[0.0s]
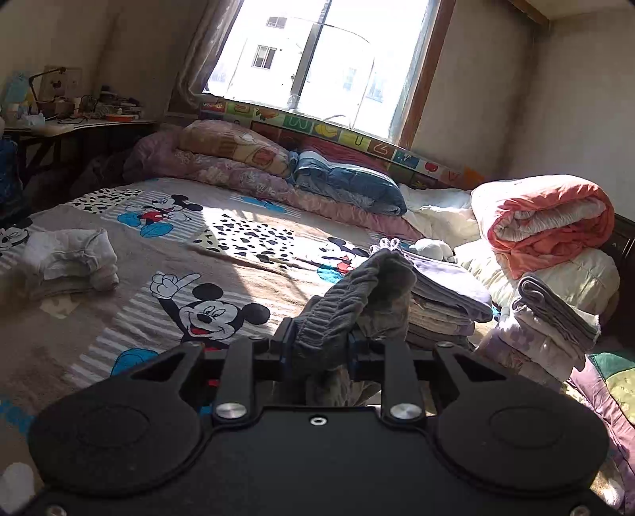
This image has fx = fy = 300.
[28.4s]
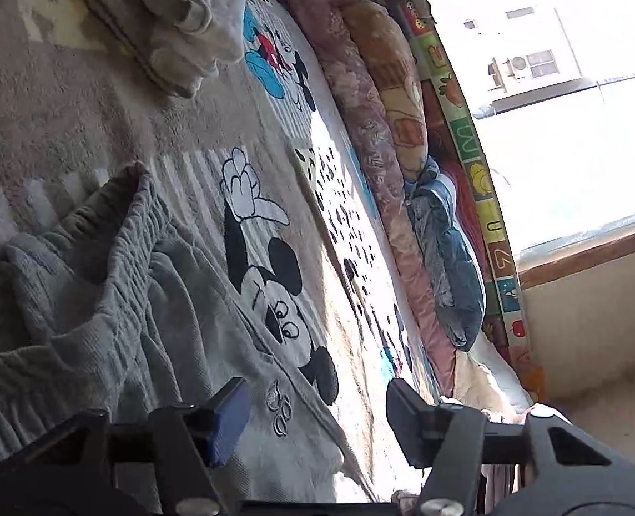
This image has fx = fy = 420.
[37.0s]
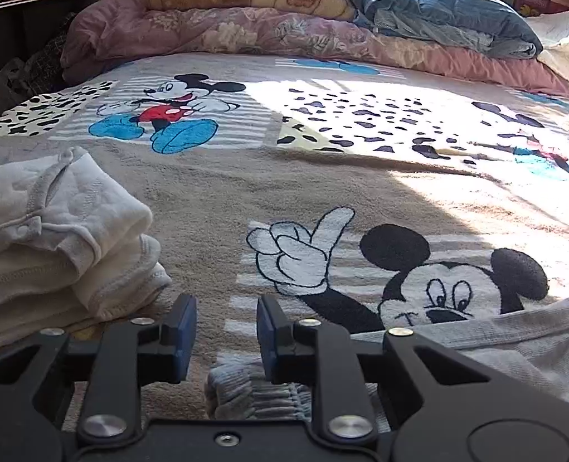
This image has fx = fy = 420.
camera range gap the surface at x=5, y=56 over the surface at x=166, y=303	1.08 m
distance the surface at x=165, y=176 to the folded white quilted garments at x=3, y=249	0.21 m
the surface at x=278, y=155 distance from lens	0.47 m
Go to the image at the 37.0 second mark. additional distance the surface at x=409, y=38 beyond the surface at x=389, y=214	0.60 m
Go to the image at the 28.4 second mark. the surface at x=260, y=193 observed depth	0.39 m
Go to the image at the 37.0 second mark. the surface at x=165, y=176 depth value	0.41 m
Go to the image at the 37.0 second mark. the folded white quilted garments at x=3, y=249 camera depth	0.21 m
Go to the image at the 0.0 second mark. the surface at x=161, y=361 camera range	0.08 m
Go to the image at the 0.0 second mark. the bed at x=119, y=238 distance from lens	0.60 m
